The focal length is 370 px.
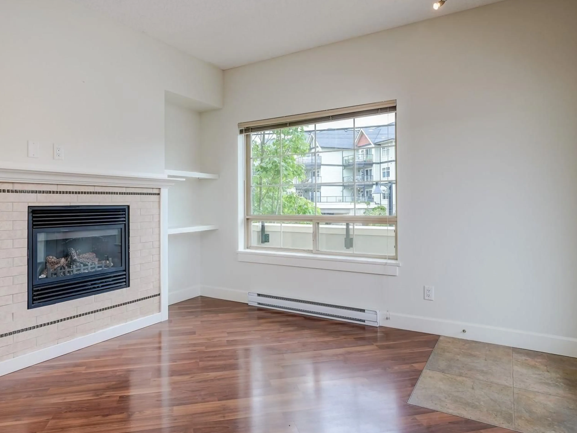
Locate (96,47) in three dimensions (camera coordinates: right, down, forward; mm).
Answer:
(-1615, -1422, 2993)

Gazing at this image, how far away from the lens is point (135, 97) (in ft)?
10.9

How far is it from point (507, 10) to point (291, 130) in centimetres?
212

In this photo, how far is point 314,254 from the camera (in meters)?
3.95

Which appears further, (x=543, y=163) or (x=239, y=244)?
(x=239, y=244)

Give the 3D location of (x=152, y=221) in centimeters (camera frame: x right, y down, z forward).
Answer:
(-130, 4, 347)

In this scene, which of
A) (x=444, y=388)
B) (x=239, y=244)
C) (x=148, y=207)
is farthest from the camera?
(x=239, y=244)

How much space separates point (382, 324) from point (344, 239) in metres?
0.89

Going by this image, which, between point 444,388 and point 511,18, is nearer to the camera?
point 444,388

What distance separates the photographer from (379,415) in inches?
79.9

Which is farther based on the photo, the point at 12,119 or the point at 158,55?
the point at 158,55

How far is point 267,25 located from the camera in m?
3.28

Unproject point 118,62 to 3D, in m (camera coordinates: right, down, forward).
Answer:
(-1.51, -1.36, 3.18)

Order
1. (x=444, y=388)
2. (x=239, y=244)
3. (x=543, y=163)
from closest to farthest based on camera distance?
(x=444, y=388), (x=543, y=163), (x=239, y=244)

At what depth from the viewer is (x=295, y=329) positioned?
133 inches

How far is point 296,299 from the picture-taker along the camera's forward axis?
3887 mm

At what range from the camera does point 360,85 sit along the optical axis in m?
3.57

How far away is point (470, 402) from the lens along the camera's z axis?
220 centimetres

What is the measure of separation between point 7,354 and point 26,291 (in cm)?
42

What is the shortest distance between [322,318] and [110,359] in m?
1.95

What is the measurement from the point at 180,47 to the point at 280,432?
3.53 metres

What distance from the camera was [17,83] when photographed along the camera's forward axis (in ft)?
8.13

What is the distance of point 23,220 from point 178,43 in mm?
2228
